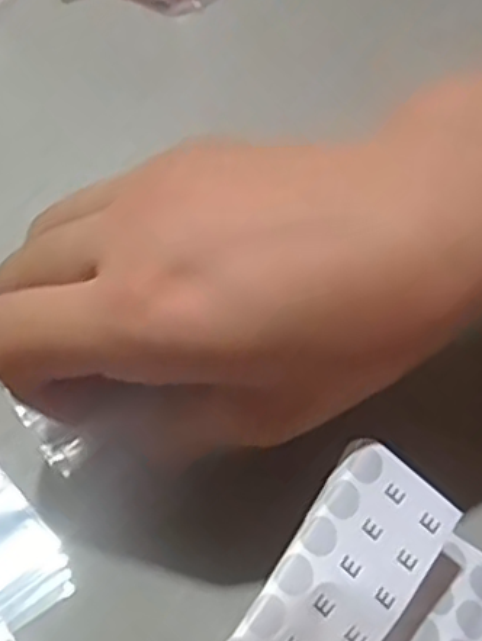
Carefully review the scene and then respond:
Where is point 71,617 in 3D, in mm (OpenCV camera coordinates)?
(-49, 87, 237)

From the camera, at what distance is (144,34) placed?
35.1cm

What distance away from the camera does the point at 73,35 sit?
0.354 metres

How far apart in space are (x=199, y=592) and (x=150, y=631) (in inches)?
0.70

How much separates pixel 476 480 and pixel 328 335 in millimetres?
102

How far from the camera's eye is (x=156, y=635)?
0.233 m

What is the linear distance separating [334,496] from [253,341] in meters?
0.048

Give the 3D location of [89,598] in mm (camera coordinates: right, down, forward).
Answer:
(-44, 82, 239)

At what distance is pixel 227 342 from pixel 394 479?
0.062 meters

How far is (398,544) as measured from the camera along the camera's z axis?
20.8 cm

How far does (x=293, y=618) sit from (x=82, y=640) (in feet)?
0.247

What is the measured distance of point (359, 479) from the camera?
212 mm

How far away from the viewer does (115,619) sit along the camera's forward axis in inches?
9.28

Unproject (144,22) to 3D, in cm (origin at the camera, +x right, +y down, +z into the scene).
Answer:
(-4.0, -12.5, 35.4)

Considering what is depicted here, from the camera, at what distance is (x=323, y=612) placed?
0.639 ft

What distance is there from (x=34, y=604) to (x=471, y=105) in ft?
0.616

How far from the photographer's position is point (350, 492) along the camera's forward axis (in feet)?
0.688

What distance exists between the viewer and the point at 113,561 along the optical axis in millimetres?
243
